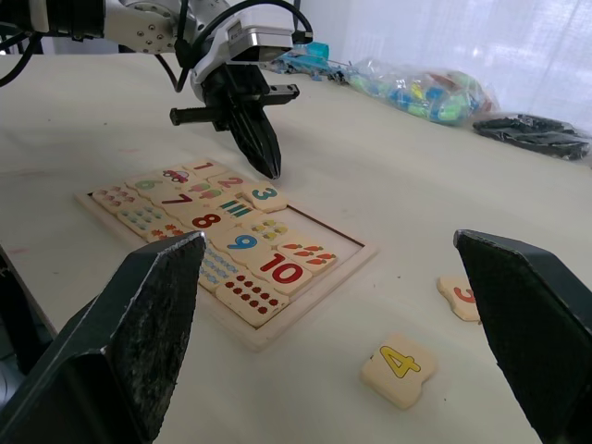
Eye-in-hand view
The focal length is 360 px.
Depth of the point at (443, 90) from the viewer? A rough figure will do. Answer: 25 in.
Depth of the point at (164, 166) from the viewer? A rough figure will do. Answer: 14 in.
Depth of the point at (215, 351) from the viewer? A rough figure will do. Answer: 7 in.
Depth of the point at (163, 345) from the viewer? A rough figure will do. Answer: 3 in.
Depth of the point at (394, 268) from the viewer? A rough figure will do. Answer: 10 in.
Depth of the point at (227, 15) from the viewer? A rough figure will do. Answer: 12 in.
